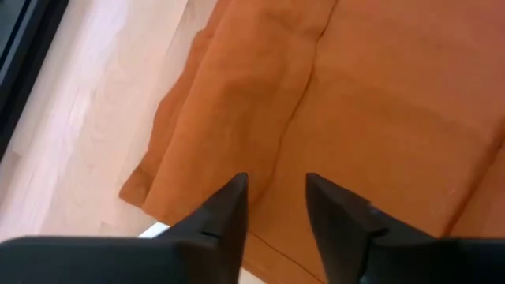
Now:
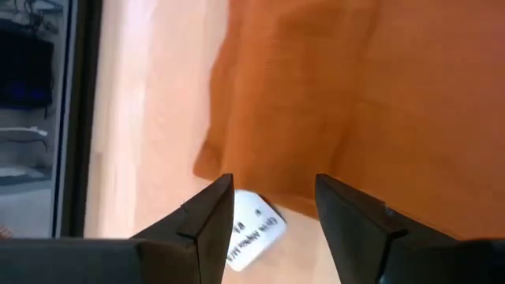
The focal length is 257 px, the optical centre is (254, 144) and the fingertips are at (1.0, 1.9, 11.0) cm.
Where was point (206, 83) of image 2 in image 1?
[153, 110]
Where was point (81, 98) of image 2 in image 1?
[13, 92]
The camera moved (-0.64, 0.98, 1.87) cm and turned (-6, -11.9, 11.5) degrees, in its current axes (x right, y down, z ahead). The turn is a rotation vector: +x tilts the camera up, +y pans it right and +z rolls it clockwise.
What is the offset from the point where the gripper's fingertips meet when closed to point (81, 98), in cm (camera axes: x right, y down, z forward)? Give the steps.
In image 1: (13, 92)
Lens distortion: small
Corrected for the turn = (13, 92) rotated by (6, 11.9, -11.5) degrees = (88, 112)
Parallax in y = 112 - 98 = 14 px
Pixels from centre = 112 - 144 = -32 px
Depth = (focal length * move down - pixels from centre * move ahead) / parallax = (257 * 0.98 - (-32) * 1.87) / 14 = (251.86 - (-59.84)) / 14 = 311.7 / 14 = 22.3 cm
Right of the camera: about -15.2 cm
Down from the camera: about -4.1 cm
From the fingertips = (right, down, depth) - fingertips = (-15.2, -4.1, 22.3) - (1.0, 1.9, 11.0) = (-16.2, -6.0, 11.3) cm
Would the fingertips close on that exact spot? no
